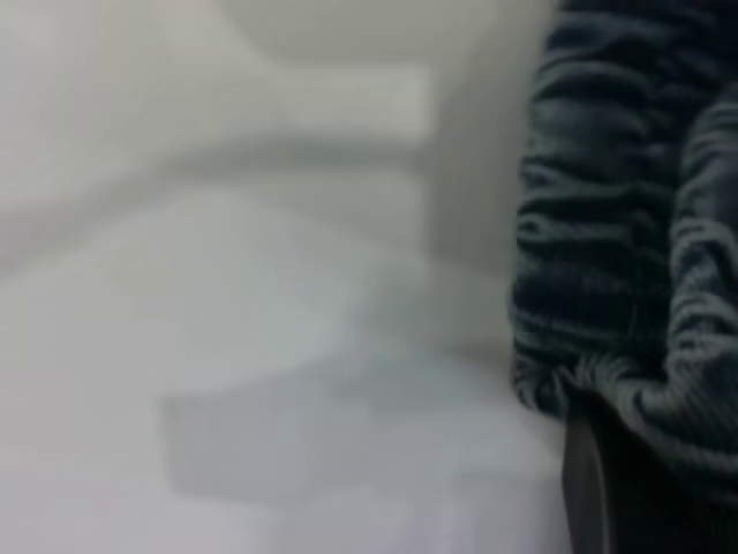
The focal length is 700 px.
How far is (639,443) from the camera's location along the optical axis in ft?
0.352

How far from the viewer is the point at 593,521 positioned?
0.108m

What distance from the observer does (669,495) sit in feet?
0.312

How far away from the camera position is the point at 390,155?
130mm

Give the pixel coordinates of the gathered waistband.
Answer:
(623, 232)

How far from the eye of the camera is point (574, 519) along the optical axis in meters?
0.122

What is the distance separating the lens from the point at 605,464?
0.102m

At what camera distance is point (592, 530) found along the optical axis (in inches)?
4.31
